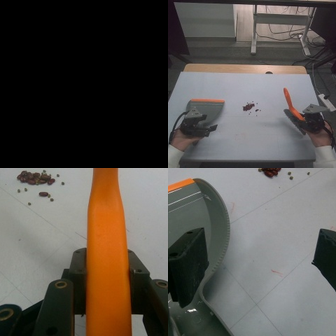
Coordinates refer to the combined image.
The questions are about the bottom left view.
line length the beans near x=35, y=178 to the handle near x=106, y=255 ... 24 cm
the beans near x=35, y=178 observed depth ... 27 cm
point x=54, y=208–point x=51, y=192 distance ... 4 cm
point x=75, y=183 ↔ point x=166, y=264 distance ... 20 cm
deeper of point x=166, y=264 and the handle near x=106, y=255 ... point x=166, y=264
